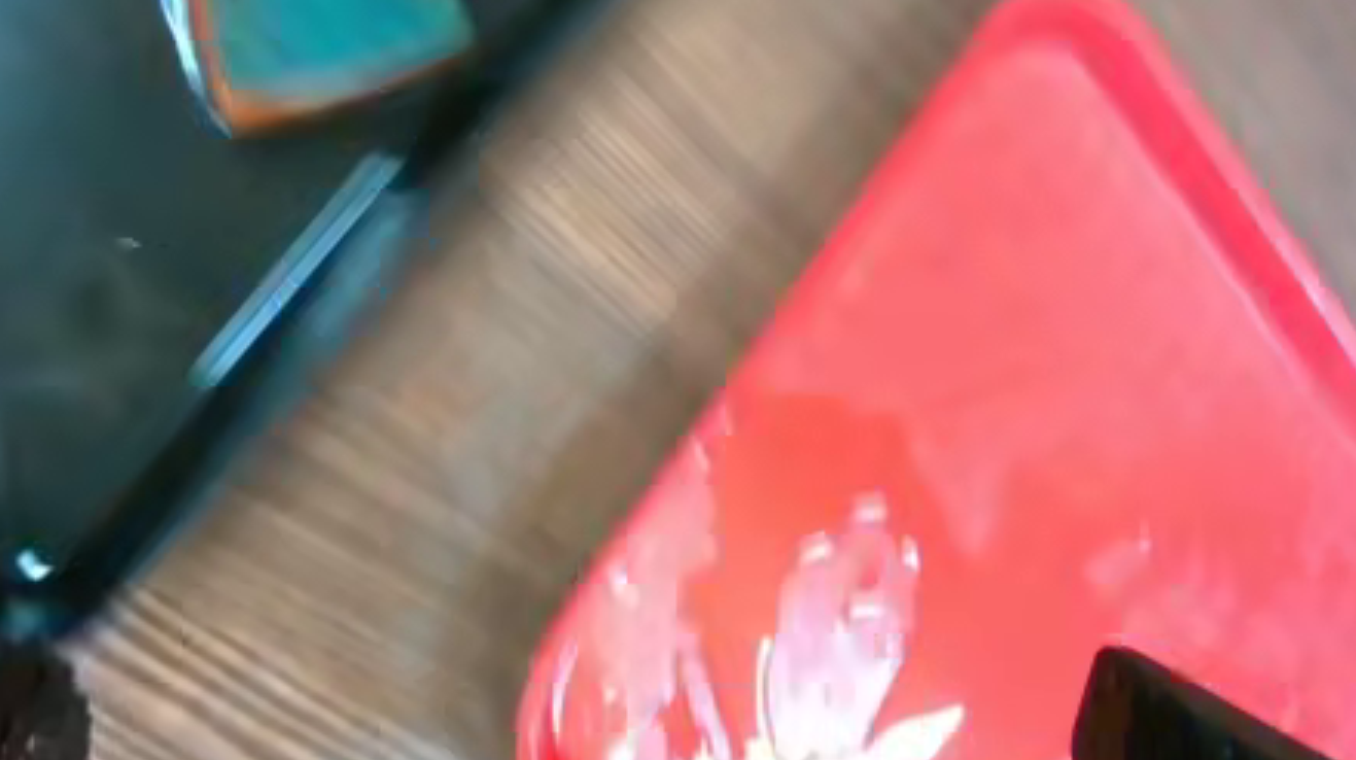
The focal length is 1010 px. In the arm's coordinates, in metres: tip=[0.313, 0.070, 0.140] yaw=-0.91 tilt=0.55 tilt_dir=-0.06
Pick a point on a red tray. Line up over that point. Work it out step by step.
Red tray: pixel (1061, 443)
Where the gripper would land: (331, 459)
Gap right in the picture ≈ 0.232 m
Gap up in the picture ≈ -0.007 m
Picture right, in the arm's axes = (cos(yaw), sin(yaw)) = (cos(-0.91), sin(-0.91)) = (0.614, -0.790)
Picture up, in the arm's axes = (-sin(yaw), cos(yaw)) = (0.790, 0.614)
Move = gap right * picture right + gap up * picture up = 0.232 * (0.614, -0.790) + (-0.007) * (0.790, 0.614) = (0.137, -0.188) m
New position = tip + move = (0.313, 0.070) + (0.137, -0.188) = (0.450, -0.118) m
Distance to move = sqrt(0.137^2 + (-0.188)^2) = 0.233 m
Lined up before the move (within 0.02 m)? 0.233 >= 0.02, so no
